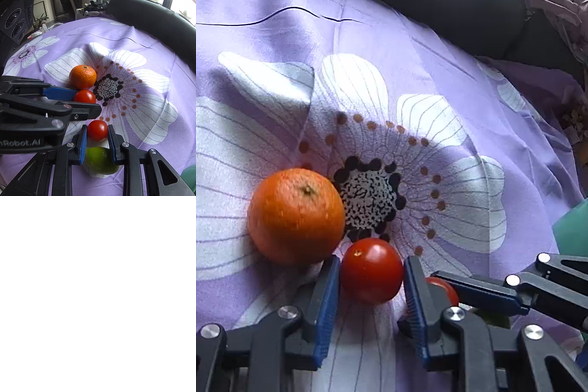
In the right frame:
Along the camera's viewing axis, the tomato at column 371, row 271 is 10.6 centimetres out.
The physical width of the tomato at column 371, row 271 comes out to 2.7 centimetres.
